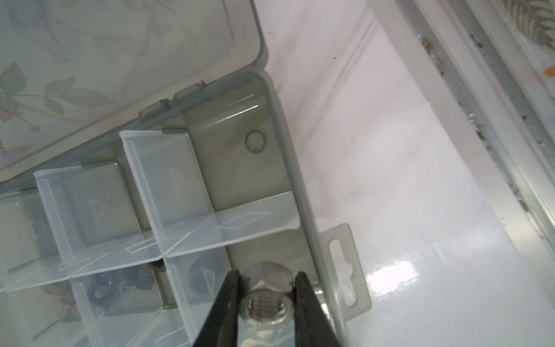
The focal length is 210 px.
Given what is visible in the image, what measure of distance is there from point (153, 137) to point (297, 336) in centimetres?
11.7

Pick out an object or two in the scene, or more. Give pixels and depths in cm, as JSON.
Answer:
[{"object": "aluminium frame rail", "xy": [483, 90], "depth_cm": 13.3}, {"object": "silver nut", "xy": [266, 292], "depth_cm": 8.1}, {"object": "box lid", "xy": [98, 47], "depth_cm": 16.5}]

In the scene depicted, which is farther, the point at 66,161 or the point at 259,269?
the point at 66,161

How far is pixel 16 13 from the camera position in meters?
0.176

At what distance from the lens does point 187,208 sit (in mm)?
135

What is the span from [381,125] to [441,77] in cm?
4.5

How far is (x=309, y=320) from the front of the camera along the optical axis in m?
0.070

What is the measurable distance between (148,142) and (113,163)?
80mm

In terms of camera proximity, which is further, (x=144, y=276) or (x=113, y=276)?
(x=144, y=276)

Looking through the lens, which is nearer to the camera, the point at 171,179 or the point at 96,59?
the point at 171,179

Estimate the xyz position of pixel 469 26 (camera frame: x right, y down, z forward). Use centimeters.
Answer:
(13.2, -9.5, 15.2)

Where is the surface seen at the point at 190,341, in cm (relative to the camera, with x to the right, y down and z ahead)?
(-4.6, 8.3, 11.5)

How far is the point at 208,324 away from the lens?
67 mm

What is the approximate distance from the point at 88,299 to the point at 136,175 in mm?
94

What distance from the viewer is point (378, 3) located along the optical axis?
0.124m

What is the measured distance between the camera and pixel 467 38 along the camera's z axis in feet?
0.486

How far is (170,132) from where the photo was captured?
5.35 inches

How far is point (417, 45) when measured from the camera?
131 millimetres
